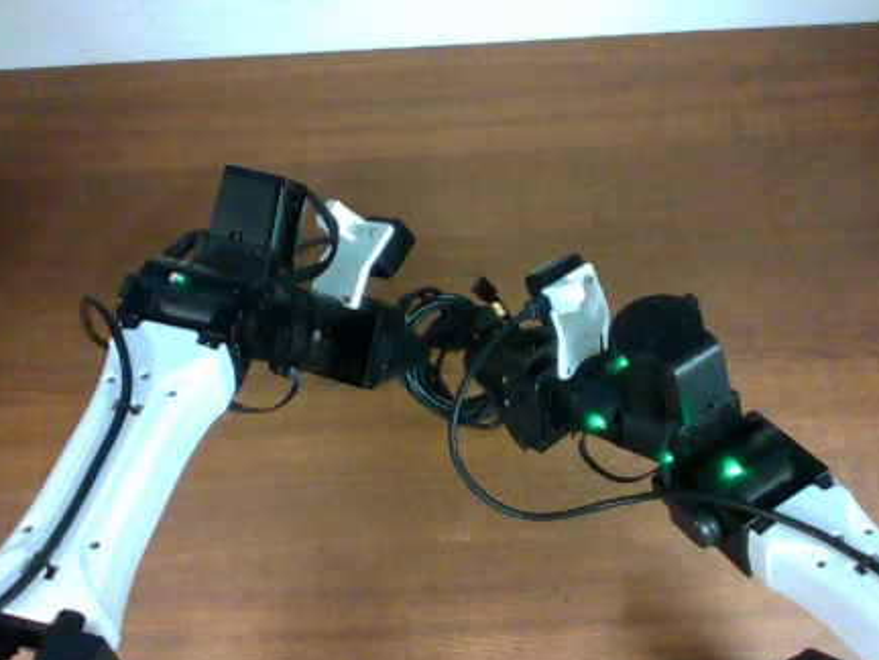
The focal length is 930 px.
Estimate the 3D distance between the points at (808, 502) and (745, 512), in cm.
3.6
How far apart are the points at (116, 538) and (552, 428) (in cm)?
34.1
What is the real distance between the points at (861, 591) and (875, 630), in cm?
2.1
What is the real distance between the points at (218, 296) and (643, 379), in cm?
26.6
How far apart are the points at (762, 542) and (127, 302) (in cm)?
39.2
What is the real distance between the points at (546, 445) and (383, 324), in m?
0.150
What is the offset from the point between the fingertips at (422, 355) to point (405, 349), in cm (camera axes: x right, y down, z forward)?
-1.3, -0.5, -0.7
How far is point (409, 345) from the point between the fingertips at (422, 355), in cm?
2.6
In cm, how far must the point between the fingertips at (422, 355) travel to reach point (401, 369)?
3.4
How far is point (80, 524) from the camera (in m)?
0.447
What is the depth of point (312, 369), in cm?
67.9
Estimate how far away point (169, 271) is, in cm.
54.9
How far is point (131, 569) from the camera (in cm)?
47.1
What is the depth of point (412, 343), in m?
0.749
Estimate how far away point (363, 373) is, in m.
0.670
